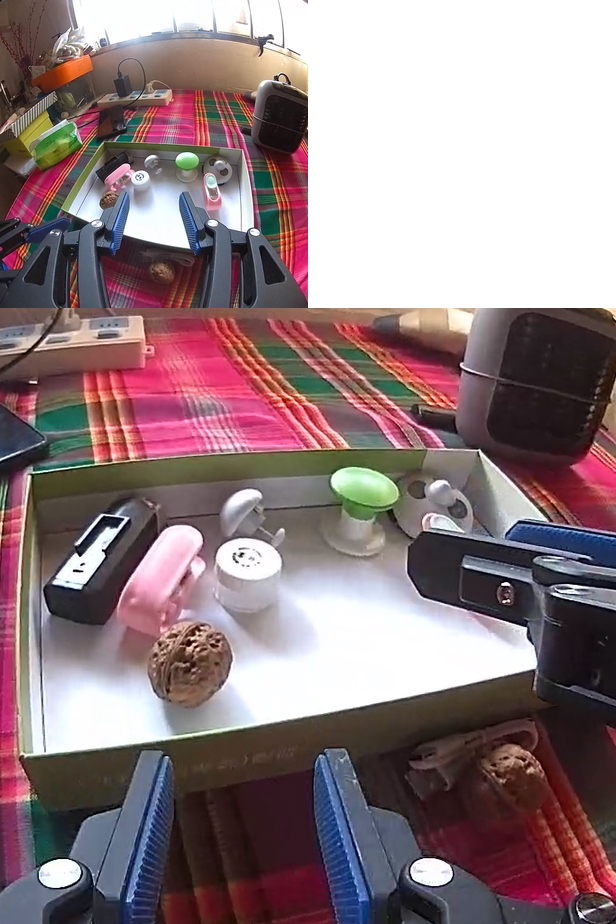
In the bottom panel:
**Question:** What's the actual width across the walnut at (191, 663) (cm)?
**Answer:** 2.7 cm

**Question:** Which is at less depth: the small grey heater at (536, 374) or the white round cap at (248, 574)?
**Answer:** The white round cap

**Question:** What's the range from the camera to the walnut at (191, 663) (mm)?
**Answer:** 182 mm

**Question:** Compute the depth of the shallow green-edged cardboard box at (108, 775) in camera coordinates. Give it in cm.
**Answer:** 15.3 cm

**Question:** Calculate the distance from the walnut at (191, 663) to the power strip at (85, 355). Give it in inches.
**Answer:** 12.6 in

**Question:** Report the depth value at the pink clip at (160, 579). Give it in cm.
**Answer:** 20.6 cm

